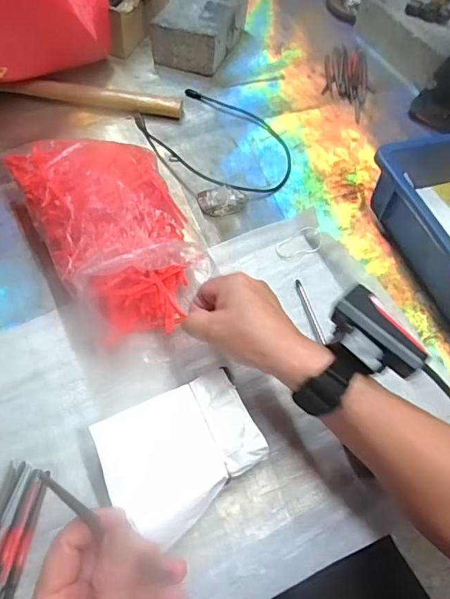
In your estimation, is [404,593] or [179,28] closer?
[404,593]

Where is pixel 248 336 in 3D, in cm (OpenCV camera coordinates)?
(1.7, 2.7, 34.0)

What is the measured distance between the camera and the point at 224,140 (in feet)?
2.078

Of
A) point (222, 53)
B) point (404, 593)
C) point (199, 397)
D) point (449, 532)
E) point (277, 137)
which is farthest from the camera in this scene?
point (222, 53)

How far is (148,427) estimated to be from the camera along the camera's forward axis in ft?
1.207

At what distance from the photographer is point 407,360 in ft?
1.048

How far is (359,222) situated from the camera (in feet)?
1.860

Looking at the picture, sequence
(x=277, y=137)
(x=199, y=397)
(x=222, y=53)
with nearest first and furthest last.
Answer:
(x=199, y=397), (x=277, y=137), (x=222, y=53)

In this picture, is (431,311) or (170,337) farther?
(431,311)

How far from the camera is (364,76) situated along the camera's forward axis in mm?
721

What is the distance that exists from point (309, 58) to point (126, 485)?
69.6cm

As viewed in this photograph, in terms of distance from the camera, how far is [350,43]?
0.780 m

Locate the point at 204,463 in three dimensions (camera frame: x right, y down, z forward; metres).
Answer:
(-0.016, 0.131, 0.369)

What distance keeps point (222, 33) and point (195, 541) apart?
0.666 m

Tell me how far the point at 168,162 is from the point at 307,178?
0.578 ft

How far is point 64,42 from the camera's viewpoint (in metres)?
0.593

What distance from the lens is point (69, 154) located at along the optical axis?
47.0 cm

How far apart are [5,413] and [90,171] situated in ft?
0.770

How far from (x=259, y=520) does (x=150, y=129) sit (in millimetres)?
494

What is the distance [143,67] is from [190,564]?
0.661 m

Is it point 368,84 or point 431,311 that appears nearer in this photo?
point 431,311

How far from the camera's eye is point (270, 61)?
743mm

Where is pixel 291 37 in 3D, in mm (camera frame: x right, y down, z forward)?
(111, -437, 790)
